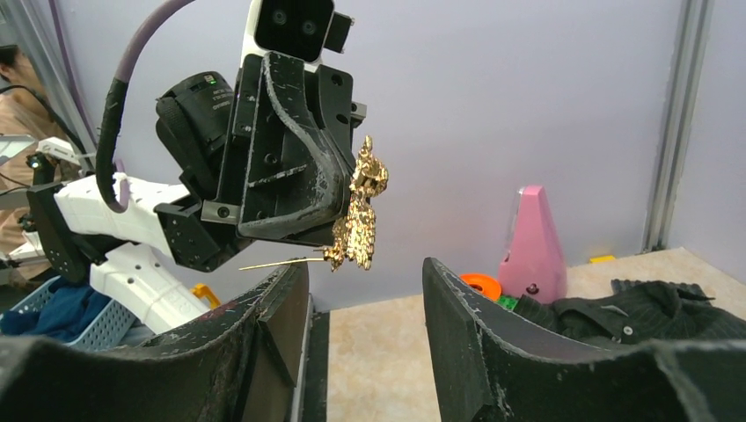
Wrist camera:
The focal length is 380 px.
The small gold-coloured metal brooch at (353, 229) sits 3 cm from the gripper's fingertips.
